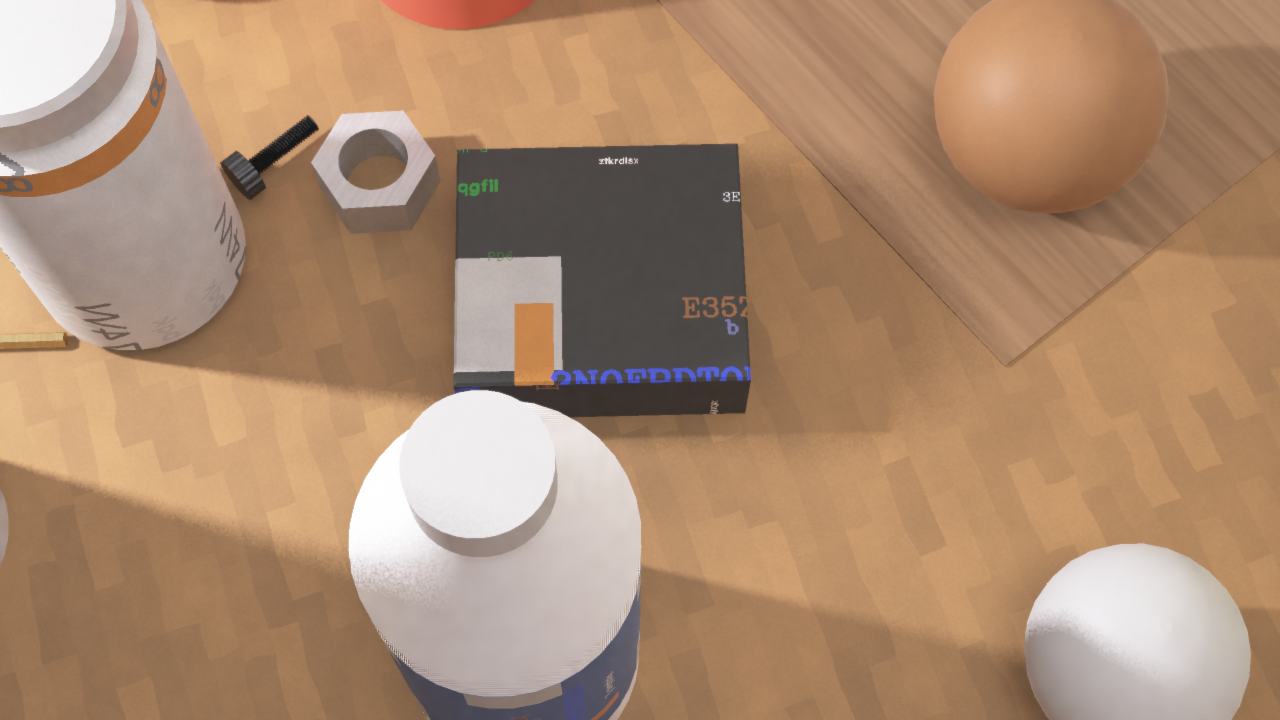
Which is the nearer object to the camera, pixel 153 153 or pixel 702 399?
pixel 153 153

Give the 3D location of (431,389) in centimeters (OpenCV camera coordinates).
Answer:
(-6.1, 0.9, 51.5)

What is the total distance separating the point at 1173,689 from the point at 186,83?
1.129 feet

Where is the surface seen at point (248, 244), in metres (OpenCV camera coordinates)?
(-0.119, -0.035, 0.533)

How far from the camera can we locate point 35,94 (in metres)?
0.40

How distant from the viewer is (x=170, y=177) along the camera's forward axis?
0.45 metres

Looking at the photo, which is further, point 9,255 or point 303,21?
point 303,21

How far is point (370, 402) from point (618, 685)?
0.409ft

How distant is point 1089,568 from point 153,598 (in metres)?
0.26

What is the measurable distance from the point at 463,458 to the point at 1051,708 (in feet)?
0.63

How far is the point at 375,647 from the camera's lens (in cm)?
48.6

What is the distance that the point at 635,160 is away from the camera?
1.682ft

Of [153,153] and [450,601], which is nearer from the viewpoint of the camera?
[450,601]

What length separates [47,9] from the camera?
408 millimetres

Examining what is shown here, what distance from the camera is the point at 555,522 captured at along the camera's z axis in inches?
13.93

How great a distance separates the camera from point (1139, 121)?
488mm

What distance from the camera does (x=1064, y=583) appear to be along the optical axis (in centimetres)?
45.1

